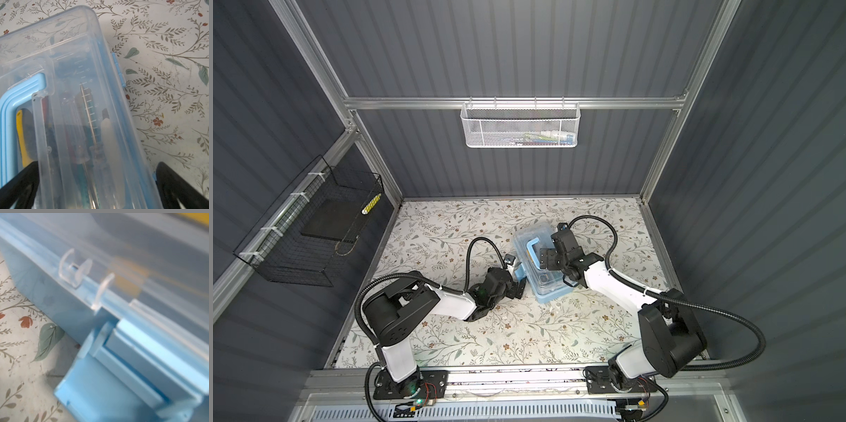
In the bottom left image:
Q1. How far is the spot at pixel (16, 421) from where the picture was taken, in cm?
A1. 9.9 centimeters.

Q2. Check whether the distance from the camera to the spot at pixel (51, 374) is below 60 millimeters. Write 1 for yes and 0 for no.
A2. 0

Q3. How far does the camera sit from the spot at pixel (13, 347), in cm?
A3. 12.1 centimeters.

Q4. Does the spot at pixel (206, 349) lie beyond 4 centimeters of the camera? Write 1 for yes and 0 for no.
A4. 1

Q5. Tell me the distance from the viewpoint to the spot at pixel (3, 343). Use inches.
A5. 4.7 inches.

